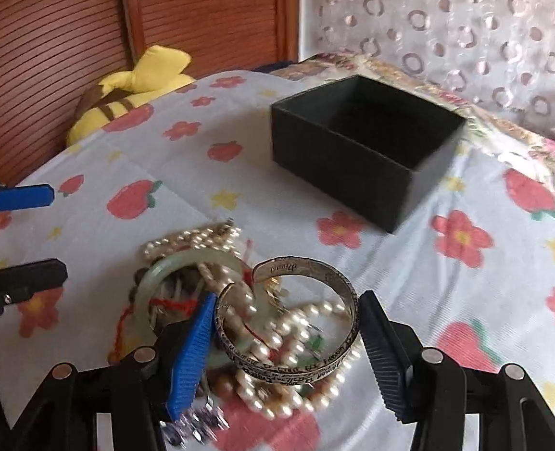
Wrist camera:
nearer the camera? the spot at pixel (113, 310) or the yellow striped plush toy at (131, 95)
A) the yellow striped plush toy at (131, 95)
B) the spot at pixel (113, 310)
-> B
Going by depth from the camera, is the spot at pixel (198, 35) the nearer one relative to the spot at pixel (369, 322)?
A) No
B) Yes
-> A
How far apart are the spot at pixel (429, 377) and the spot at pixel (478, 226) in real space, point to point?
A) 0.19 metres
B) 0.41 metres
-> A
